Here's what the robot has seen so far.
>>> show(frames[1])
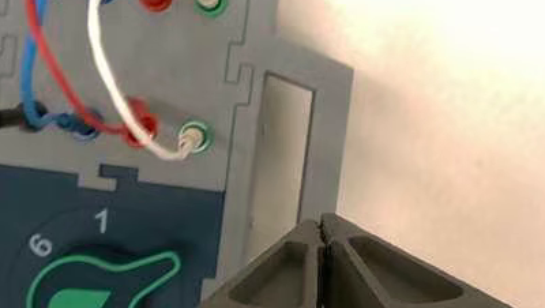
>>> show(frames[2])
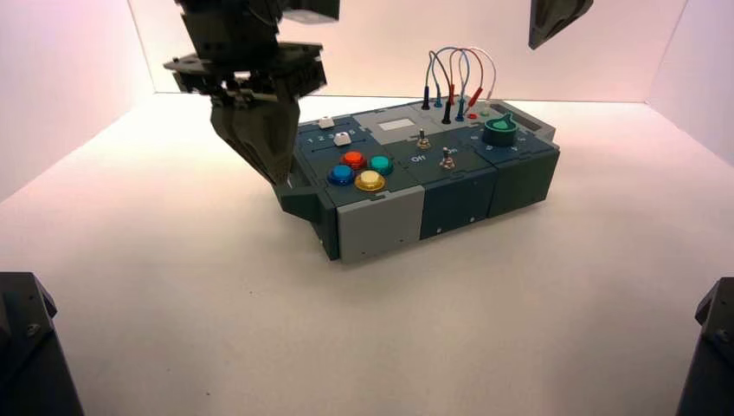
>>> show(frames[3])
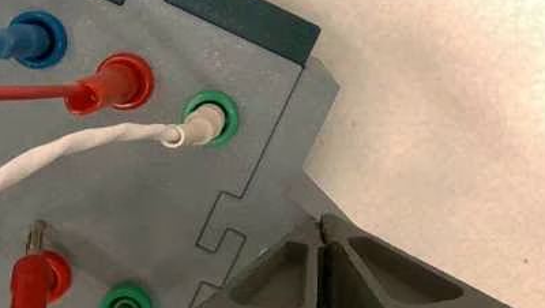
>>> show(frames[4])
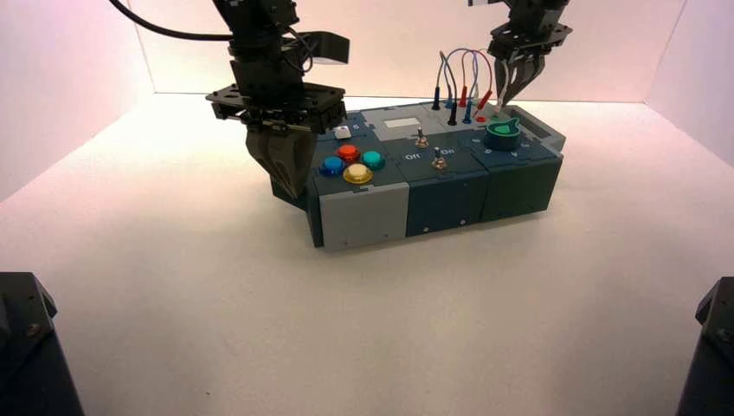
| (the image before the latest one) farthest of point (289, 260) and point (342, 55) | point (342, 55) |
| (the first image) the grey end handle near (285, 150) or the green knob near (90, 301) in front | the green knob |
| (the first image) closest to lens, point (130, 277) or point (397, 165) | point (130, 277) |
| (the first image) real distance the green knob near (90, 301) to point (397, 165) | 180 mm |
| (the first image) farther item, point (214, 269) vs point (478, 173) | point (478, 173) |
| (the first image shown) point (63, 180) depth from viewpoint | 248 mm |
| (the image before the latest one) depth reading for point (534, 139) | 225 mm |
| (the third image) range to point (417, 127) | 226 mm |
